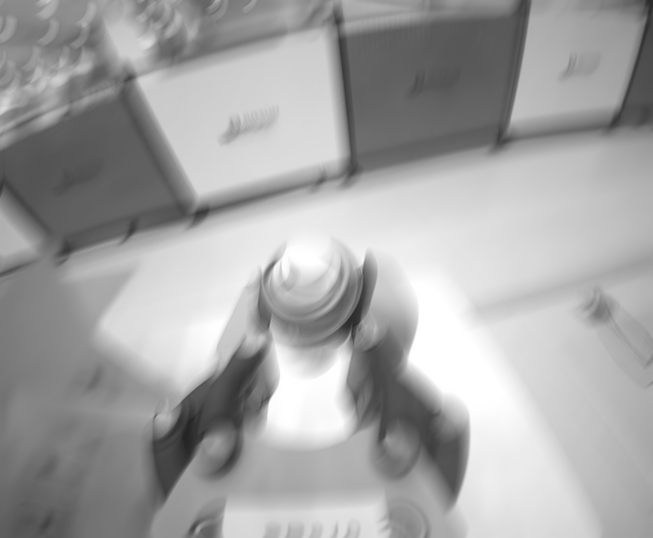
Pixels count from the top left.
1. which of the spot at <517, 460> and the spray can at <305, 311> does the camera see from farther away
spot at <517, 460>
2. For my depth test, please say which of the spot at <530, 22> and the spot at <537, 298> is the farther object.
spot at <530, 22>
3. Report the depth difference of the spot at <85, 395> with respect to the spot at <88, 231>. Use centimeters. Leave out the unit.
-187.5
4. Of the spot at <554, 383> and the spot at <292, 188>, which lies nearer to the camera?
spot at <554, 383>
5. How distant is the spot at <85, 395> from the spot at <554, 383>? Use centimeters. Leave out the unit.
122.7
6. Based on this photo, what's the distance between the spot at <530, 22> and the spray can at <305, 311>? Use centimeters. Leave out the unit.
291.3
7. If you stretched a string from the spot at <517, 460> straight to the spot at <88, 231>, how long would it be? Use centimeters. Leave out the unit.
294.2
